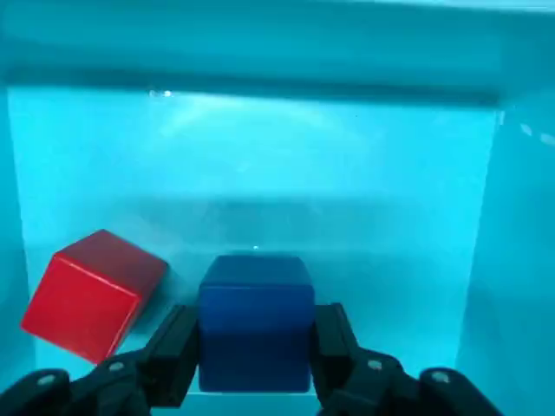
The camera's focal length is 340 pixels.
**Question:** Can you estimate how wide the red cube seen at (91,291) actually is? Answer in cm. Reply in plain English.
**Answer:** A grasp on the red cube seen at (91,291) requires a jaw opening of about 5.0 cm.

